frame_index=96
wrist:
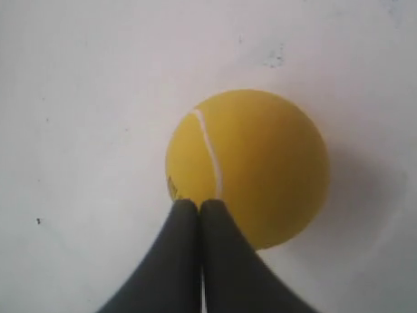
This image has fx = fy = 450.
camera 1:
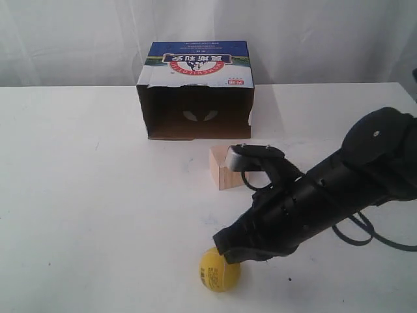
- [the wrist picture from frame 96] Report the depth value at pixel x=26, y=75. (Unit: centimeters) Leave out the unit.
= 26.3
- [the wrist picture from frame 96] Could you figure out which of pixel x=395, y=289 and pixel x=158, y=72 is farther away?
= pixel x=158, y=72
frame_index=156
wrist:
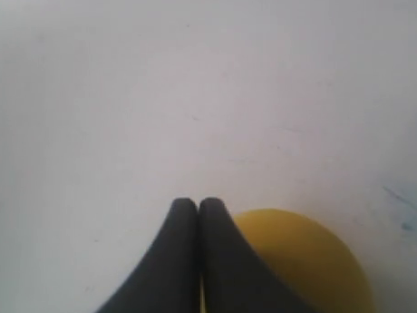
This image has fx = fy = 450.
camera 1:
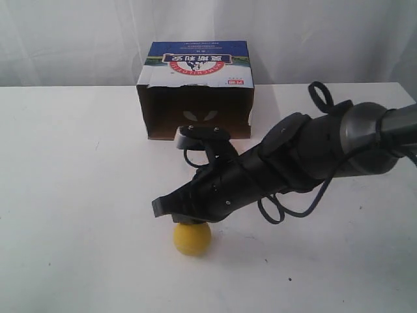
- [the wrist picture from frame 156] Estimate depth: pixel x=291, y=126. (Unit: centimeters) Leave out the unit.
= 17.5
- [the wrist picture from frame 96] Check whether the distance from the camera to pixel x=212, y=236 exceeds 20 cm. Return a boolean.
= False
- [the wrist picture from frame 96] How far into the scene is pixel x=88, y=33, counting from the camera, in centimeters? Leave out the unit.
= 24.3
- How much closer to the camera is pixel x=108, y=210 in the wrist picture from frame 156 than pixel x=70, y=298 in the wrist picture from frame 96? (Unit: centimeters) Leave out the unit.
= 4.3
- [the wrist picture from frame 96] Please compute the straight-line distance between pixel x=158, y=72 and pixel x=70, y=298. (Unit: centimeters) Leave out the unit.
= 13.2
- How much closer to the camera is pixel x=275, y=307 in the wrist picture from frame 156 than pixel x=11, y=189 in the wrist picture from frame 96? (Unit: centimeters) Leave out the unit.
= 19.0
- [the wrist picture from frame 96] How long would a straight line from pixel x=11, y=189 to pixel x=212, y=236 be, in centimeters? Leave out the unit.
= 20.4
